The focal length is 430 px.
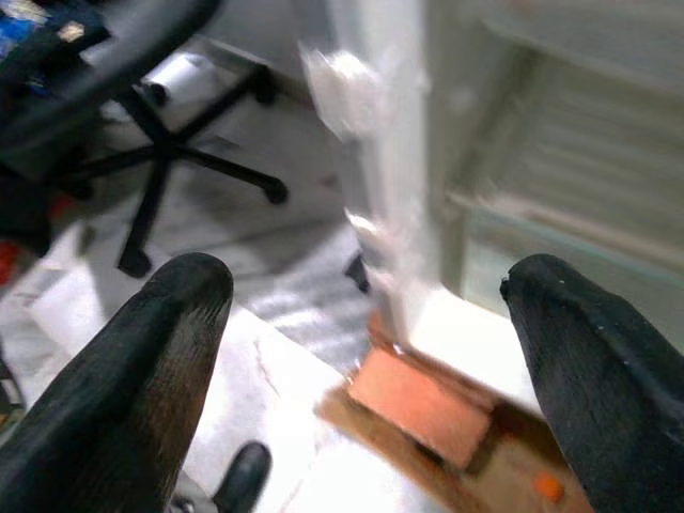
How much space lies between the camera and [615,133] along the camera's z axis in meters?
0.33

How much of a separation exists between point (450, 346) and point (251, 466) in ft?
1.34

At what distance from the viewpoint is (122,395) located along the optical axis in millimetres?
58

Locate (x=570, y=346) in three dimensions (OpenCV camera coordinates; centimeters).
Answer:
(4.0, 1.7, 7.4)

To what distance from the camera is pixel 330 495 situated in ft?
2.22

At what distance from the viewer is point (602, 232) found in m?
0.30

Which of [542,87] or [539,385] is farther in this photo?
[542,87]

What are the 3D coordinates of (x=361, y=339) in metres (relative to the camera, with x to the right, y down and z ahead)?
(0.036, 0.160, 0.776)

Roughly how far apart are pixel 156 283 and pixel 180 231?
93.1cm

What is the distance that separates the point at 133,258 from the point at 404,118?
32.02 inches

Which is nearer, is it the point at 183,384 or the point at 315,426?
the point at 183,384

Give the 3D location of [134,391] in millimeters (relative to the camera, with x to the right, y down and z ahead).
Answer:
(-29, 20, 59)

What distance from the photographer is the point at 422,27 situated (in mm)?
182

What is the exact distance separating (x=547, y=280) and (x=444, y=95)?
0.603 ft

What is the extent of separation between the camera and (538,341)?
86 millimetres

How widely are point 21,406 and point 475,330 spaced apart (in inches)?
34.91

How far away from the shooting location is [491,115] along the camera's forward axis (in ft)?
1.14

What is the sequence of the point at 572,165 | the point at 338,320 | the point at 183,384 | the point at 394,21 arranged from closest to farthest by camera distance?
the point at 183,384 → the point at 394,21 → the point at 572,165 → the point at 338,320

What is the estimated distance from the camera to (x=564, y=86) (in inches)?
14.02

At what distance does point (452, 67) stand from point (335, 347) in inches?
24.25

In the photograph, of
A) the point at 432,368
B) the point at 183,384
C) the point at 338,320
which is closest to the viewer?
the point at 183,384

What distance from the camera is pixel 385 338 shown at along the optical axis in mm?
612

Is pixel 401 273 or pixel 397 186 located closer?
pixel 397 186
